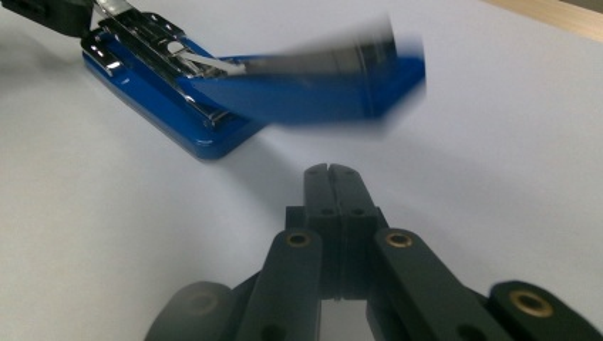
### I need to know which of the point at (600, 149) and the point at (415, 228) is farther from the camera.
The point at (600, 149).

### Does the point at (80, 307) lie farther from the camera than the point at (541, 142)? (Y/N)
N.

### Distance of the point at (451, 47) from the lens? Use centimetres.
21.3 cm.

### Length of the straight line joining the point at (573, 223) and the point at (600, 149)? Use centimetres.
5.5 cm.

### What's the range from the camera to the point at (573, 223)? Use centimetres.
13.4 cm.

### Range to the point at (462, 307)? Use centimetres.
4.9 cm.

